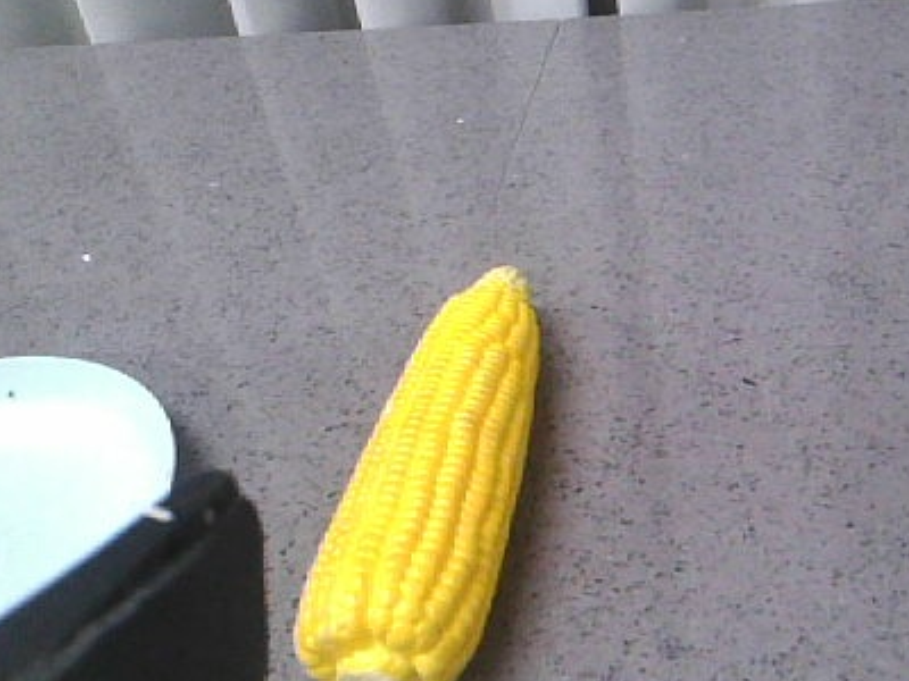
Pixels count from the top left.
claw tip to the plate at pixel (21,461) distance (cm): 37.6
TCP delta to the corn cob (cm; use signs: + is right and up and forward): [-5.6, -11.7, 15.5]
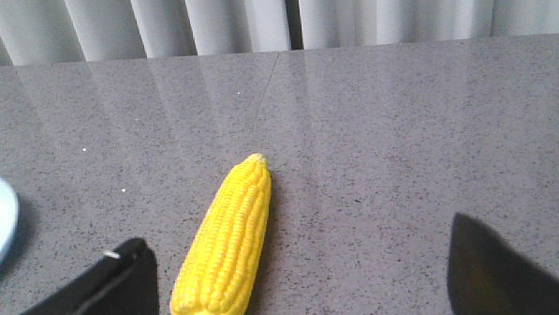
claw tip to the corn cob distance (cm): 20.1
